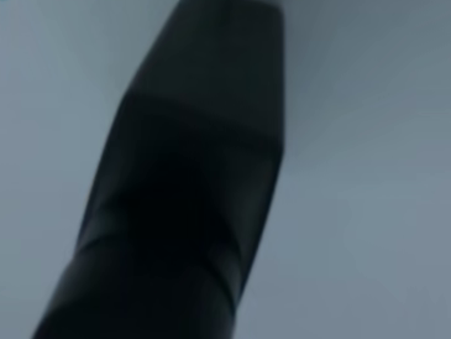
1. sideways offset the bottle @ <179, 184> vs gripper
4 mm to the left.
2. Distance from the jaw tips to the bottle @ <179, 184> along the approach axis?
About 20 mm, forward only.
